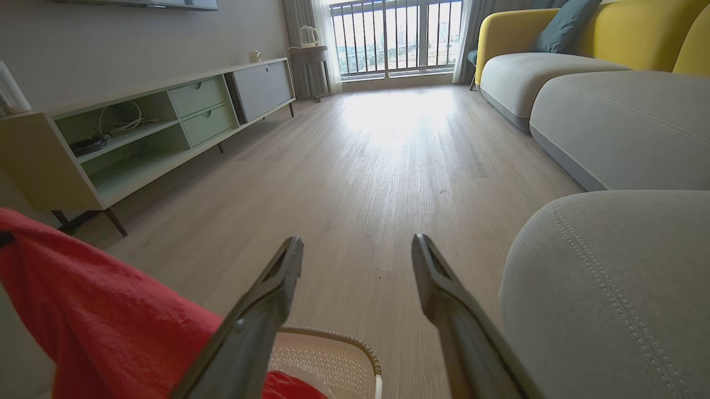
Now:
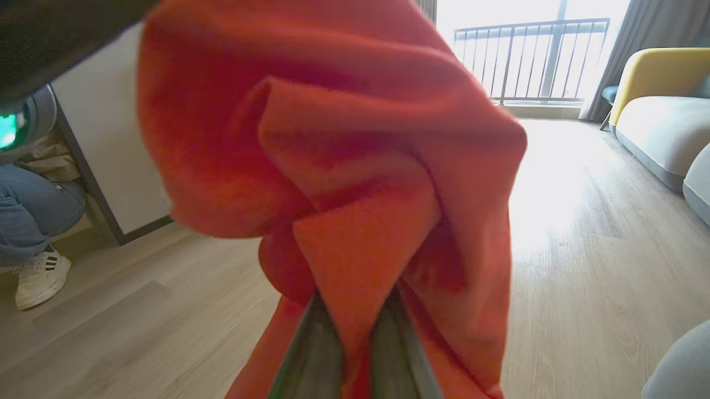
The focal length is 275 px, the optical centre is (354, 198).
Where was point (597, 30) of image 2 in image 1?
[455, 1]
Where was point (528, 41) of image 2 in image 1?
[399, 13]
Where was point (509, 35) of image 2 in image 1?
[381, 8]
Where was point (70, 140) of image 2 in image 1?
out of view
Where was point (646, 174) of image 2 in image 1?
[505, 122]
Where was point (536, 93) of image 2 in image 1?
[414, 63]
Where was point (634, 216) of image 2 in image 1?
[495, 157]
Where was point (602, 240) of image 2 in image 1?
[472, 181]
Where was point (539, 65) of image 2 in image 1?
[414, 36]
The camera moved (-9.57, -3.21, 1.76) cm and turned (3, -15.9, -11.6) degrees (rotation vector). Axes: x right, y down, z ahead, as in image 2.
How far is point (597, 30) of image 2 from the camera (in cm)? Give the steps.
Same point in image 1: (455, 1)
Lens distortion: too large to triangulate
Estimated depth ≈ 268.9 cm
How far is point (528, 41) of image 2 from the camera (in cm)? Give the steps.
Same point in image 1: (399, 13)
Lens distortion: small
Without the rotation = (399, 13) rotated by (-3, 15.9, 11.6) degrees = (519, 36)
Parallax in x = 519 − 528 = -9 px, too small to triangulate
Estimated depth ≈ 299.7 cm
